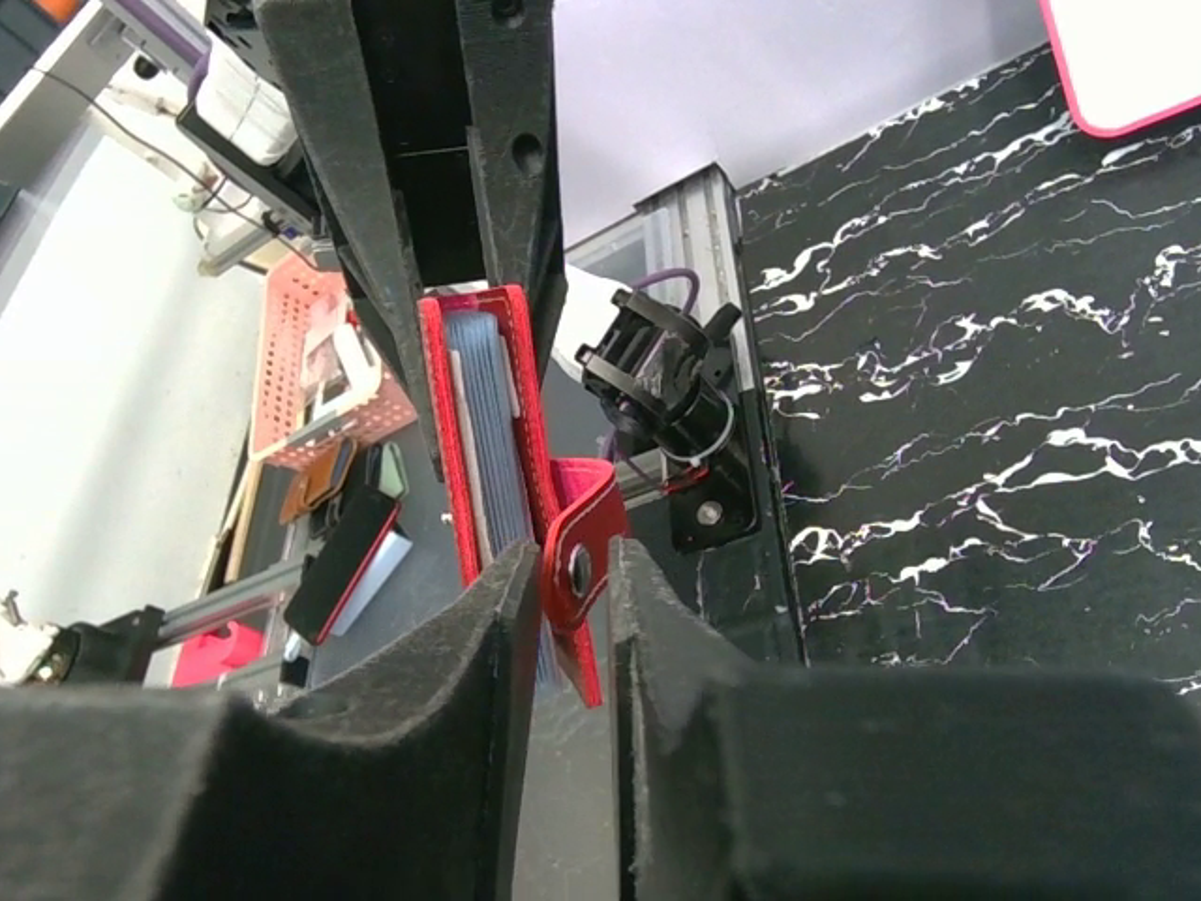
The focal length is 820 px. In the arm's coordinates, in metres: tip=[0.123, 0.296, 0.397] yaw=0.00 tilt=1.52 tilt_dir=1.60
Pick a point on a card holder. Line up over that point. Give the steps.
Card holder: at (586, 534)
Going straight down, the gripper lands at: (575, 558)
Gap right in the image ≈ 0.000 m
Gap up in the image ≈ 0.008 m
Image right, in the arm's axes = (cos(yaw), sin(yaw)) = (cos(0.00), sin(0.00)) = (1.000, 0.000)
Image up, in the arm's axes = (-sin(yaw), cos(yaw)) = (0.000, 1.000)
Move = gap right · image right + gap up · image up = 0.000 · (1.000, 0.000) + 0.008 · (0.000, 1.000) = (0.000, 0.008) m
Target = tip + move = (0.123, 0.296) + (0.000, 0.008) = (0.123, 0.304) m
Length of the move = √(0.000² + 0.008²) = 0.008 m
Lined up before moving (within 0.02 m)? 0.008 < 0.02, so yes
